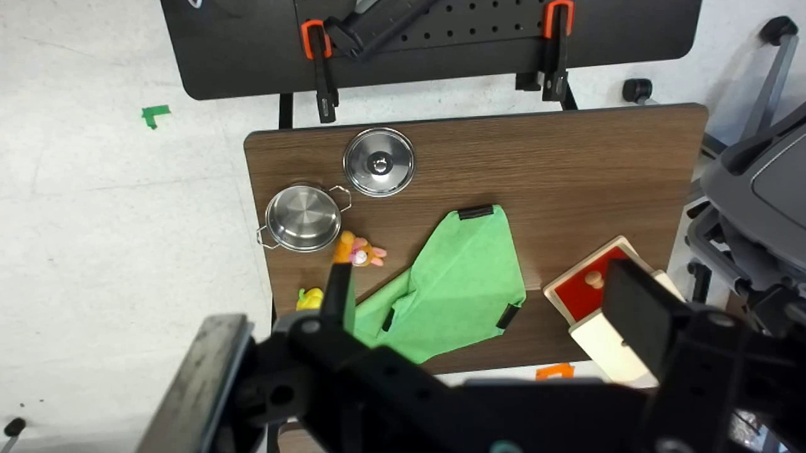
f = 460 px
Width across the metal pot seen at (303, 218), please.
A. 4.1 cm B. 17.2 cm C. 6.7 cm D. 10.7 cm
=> D
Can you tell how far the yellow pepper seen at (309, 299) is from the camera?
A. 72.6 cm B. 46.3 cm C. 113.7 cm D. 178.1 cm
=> A
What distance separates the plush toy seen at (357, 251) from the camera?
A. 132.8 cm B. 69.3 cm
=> B
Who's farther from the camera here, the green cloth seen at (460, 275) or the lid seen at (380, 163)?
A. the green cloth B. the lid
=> A
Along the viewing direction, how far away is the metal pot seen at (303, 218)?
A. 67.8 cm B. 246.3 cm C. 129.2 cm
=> A
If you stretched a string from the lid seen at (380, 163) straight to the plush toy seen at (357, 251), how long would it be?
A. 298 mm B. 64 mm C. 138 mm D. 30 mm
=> C
